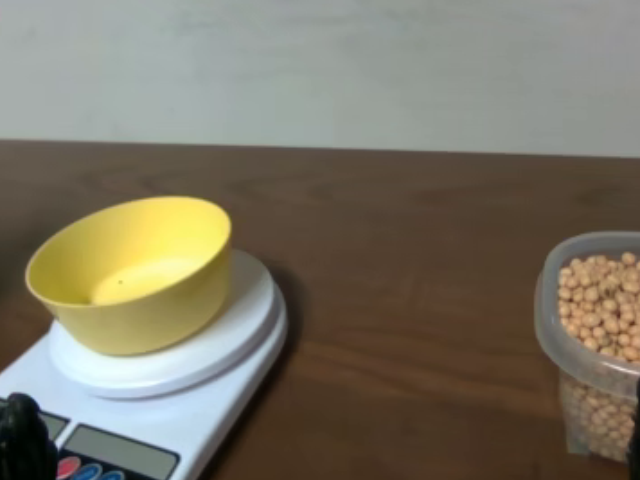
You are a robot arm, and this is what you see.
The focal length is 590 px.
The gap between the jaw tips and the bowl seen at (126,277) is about 312 mm.
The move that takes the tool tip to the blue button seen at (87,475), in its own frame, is 117 mm left, 147 mm down and 135 mm forward.
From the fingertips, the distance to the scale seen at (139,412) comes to 242 mm.
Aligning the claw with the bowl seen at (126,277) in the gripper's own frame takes 132 mm left and 107 mm down.
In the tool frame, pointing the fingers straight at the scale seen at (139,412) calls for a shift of 101 mm left and 139 mm down.
